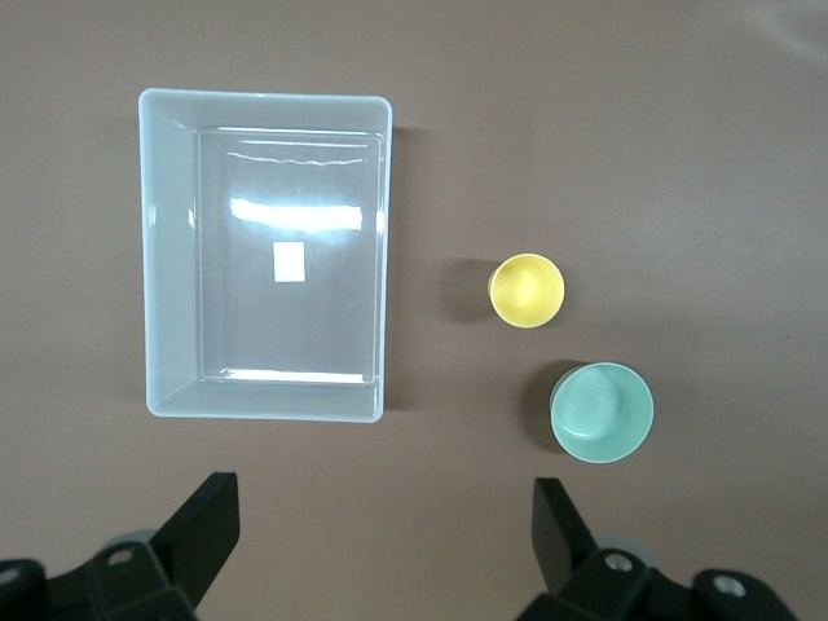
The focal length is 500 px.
With the camera unmoved, the horizontal direction the pale mint-green bowl at x=602, y=408 must move in to be centred is left.
the on-screen vertical direction for getting the pale mint-green bowl at x=602, y=408 to the yellow cup is up
